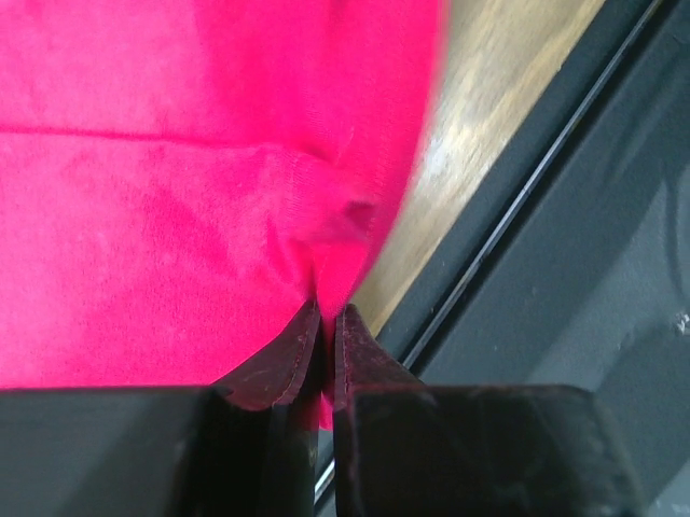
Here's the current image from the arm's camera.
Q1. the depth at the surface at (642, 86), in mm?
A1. 147 mm

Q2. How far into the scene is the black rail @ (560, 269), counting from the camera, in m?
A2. 0.159 m

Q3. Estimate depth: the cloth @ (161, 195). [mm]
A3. 138 mm

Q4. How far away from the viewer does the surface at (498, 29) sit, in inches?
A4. 5.4 in

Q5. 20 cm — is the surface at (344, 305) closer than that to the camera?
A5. yes

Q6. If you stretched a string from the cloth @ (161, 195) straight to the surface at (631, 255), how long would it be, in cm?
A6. 17.1 cm

